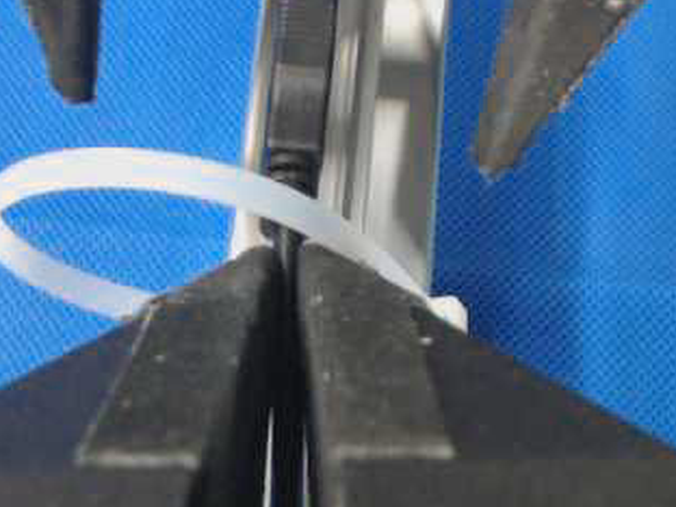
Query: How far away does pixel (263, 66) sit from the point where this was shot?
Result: about 21.9 cm
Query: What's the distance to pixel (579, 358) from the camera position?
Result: about 23.1 cm
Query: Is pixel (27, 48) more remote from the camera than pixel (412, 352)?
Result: yes
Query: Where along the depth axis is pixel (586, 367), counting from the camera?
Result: about 23.1 cm
